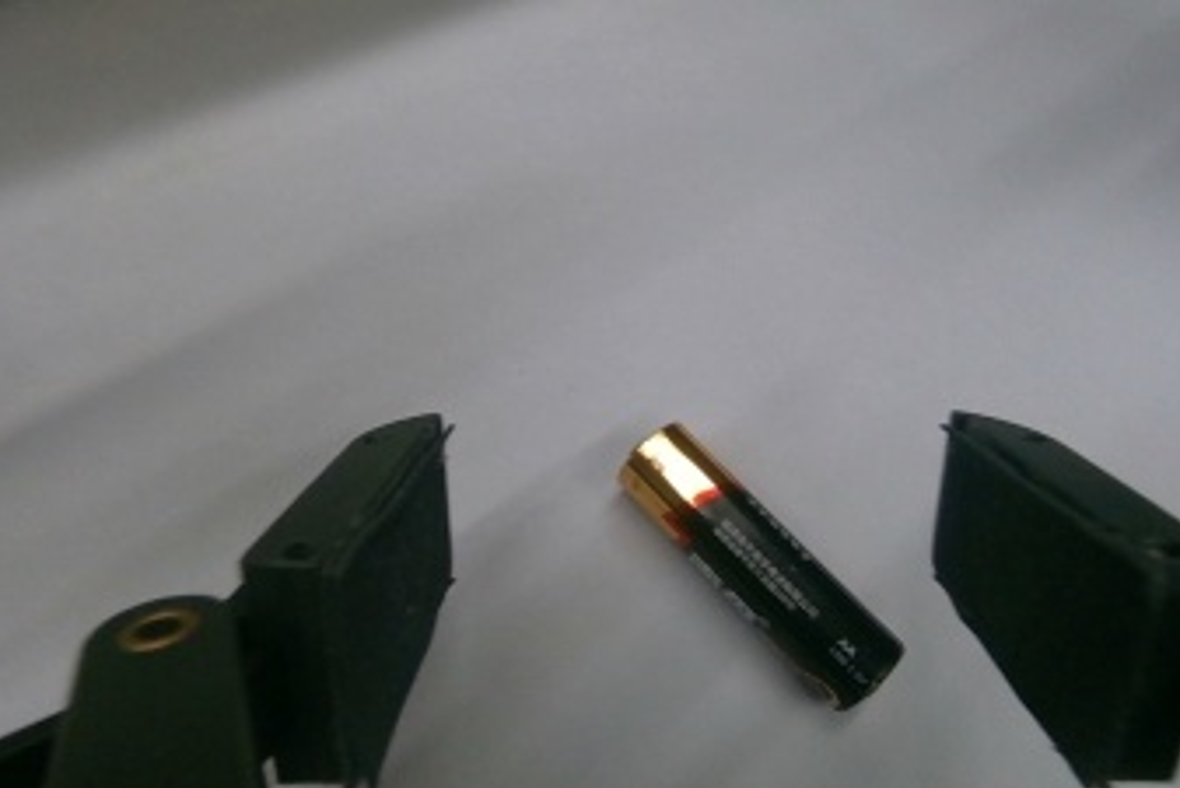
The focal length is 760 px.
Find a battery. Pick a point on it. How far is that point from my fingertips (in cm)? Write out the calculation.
Where the fingertips would meet: at (685, 464), depth ≈ 11.2 cm
Battery: at (768, 576), depth ≈ 11.6 cm
Ahead = object depth − fingertip depth = 11.6 − 11.2 = 0.4 cm
Right of the fingertips ≈ 1.3 cm
Down from the fingertips ≈ 1.7 cm
Total distance = √(ahead² + right² + down²) = √(0.4² + 1.3² + 1.7²) = 2.2 cm
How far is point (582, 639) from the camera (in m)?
0.12
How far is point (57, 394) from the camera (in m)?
0.12
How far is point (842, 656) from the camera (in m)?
0.11
